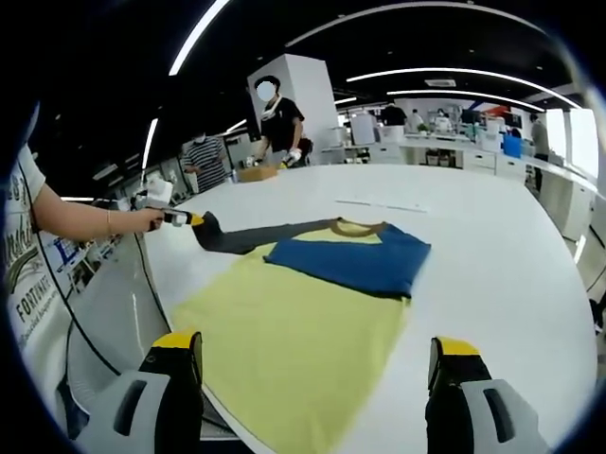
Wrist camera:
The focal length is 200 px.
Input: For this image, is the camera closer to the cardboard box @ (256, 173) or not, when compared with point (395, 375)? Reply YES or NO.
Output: NO
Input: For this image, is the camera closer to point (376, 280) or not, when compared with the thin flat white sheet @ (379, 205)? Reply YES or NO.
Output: YES
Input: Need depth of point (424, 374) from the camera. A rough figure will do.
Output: 0.15 meters
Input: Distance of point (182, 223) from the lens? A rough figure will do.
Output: 0.43 meters
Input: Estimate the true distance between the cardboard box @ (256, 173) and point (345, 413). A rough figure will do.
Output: 1.39 meters
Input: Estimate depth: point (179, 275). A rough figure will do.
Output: 0.43 meters
